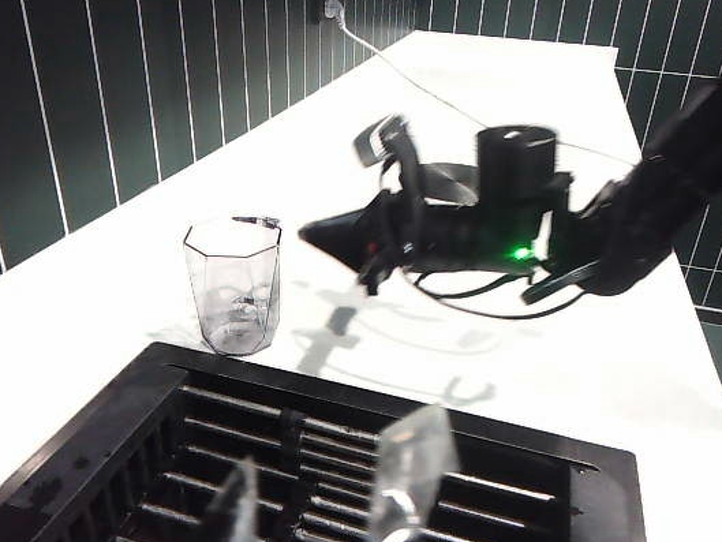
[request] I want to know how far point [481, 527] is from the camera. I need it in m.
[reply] 0.461
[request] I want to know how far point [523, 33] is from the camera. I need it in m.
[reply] 1.630
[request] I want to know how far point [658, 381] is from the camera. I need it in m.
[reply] 0.530
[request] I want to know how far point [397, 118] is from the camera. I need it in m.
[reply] 0.471
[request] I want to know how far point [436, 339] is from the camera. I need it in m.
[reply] 0.568
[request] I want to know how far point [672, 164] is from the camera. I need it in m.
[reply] 0.413
